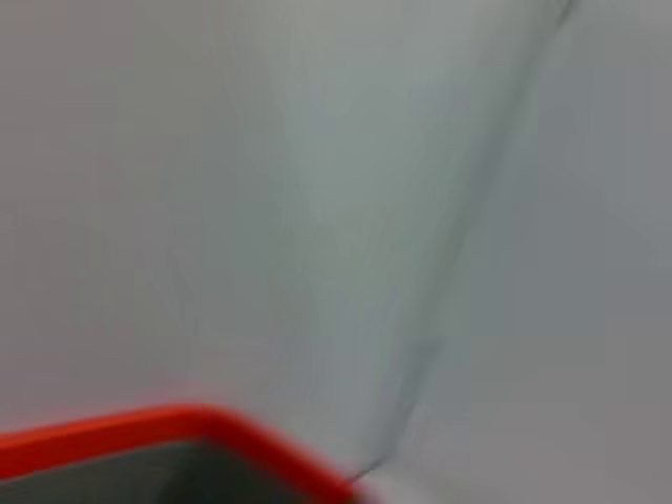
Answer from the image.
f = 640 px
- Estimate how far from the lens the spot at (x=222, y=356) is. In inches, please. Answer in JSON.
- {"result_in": 19}
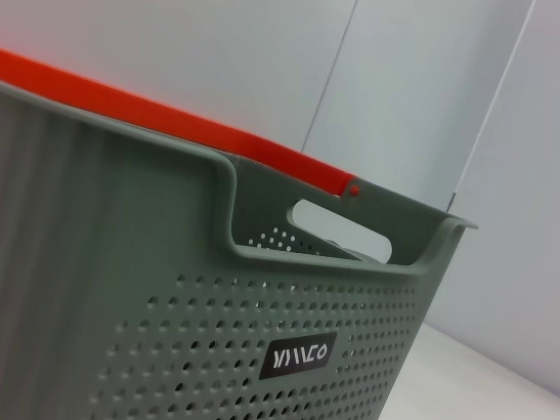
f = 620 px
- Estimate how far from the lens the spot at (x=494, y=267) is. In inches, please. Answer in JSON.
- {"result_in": 37}
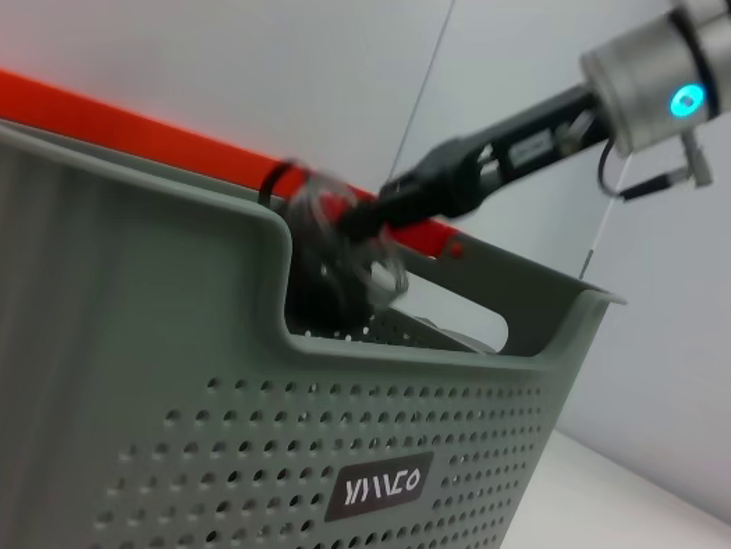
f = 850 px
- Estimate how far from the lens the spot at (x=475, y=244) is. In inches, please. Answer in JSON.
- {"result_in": 20}
